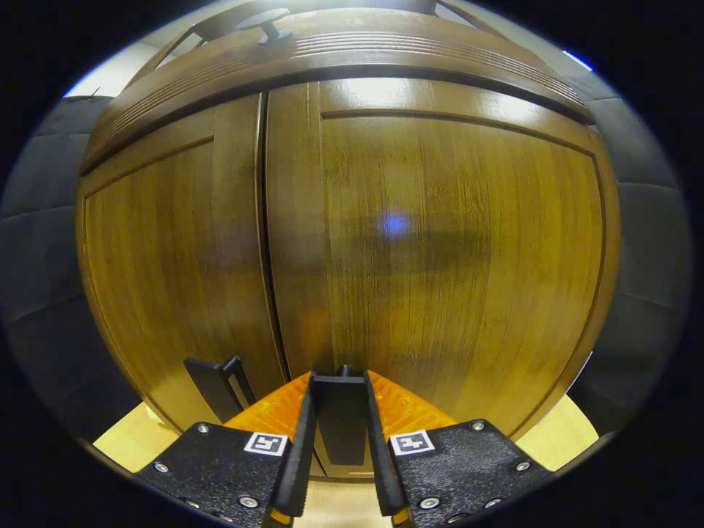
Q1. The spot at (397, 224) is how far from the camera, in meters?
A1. The depth is 0.116m.

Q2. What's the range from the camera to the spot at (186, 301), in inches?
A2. 5.2in from the camera.

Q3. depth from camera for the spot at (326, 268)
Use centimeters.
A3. The depth is 12.2cm.

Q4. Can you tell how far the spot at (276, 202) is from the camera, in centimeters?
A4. Roughly 11.7cm.

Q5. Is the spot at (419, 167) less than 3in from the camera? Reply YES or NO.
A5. NO

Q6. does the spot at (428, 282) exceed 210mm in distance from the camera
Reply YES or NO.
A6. NO

